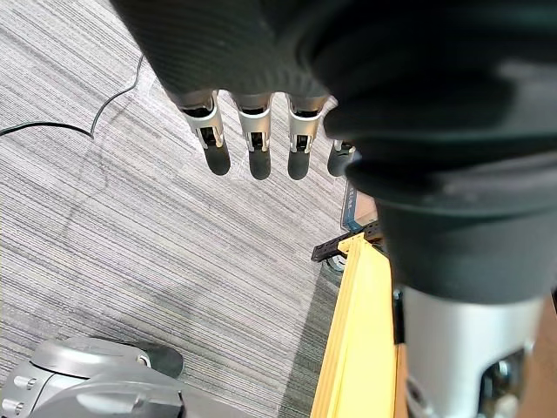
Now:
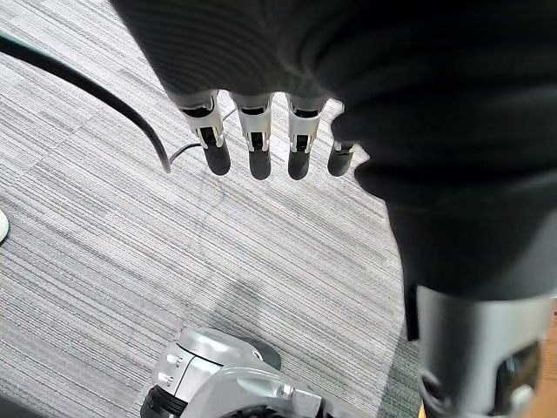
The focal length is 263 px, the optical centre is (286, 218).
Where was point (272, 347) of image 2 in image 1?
[174, 348]
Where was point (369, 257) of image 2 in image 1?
[280, 250]
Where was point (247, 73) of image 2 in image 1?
on the gripper
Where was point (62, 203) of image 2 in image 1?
out of view
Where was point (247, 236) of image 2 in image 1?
[148, 228]
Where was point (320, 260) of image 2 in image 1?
[231, 254]
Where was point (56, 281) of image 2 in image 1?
out of view
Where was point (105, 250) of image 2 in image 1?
out of view
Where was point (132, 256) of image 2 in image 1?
out of view
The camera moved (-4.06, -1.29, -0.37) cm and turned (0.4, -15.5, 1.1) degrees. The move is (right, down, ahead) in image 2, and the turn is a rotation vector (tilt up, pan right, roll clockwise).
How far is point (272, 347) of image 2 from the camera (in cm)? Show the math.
Match in image 1: (174, 348)
Lens distortion: small
Corrected for the turn = (174, 348) rotated by (-0.4, 15.5, -1.1) degrees = (253, 342)
Disparity in x = 253 − 272 = -19 px
Pixels from centre = 253 − 286 = -33 px
Depth = (focal length × move right − pixels from centre × move ahead) / disparity = (263 × (-4.06) − (-33) × (-0.37)) / (-19) = (-1067.78 − 12.21) / (-19) = -1079.99 / (-19) = 56.8 cm
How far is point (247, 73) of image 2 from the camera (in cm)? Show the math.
Match in image 1: it moves with the camera, so can't triangulate
Depth by eye ≈ 7.5 cm
